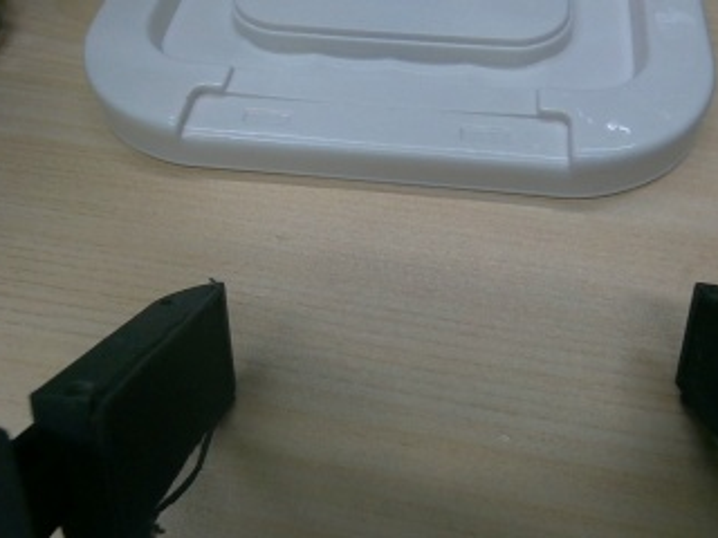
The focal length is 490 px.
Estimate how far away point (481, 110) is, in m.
0.12
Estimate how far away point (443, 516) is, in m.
0.09
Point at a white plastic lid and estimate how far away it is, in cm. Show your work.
Pixel: (404, 101)
Opposite edges: (102, 98), (710, 98)
Size in the image = 710 - 102 = 608 px
Real size ≈ 15.0 cm
Distance = focal length · real size / size in the image = 490 · 15.0 / 608 = 12.1 cm
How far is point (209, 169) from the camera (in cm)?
12.6
